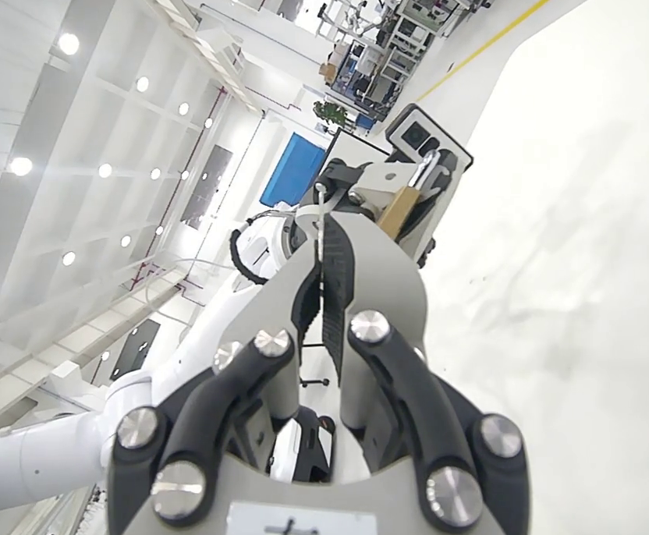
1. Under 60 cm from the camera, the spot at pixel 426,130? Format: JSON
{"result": true}
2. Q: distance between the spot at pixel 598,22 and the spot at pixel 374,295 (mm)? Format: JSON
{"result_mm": 440}
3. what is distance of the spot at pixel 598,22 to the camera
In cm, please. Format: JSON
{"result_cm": 35.3}
